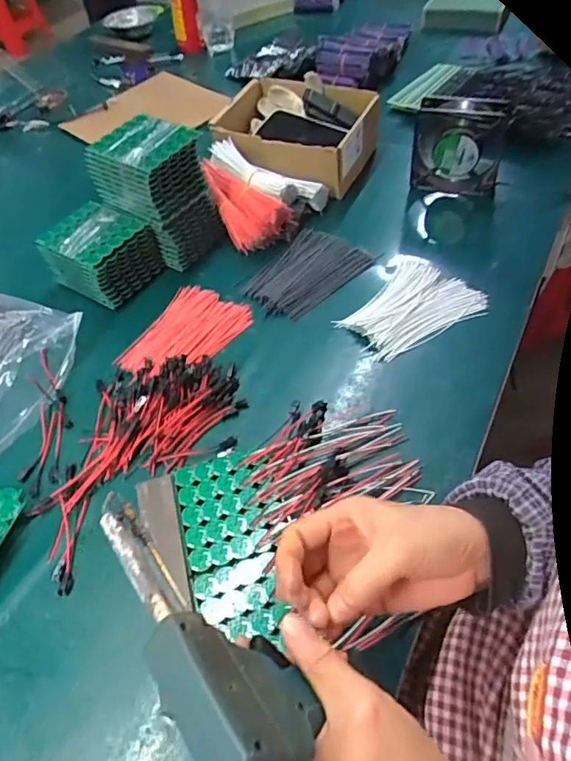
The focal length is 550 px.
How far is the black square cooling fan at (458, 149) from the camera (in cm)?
76.0
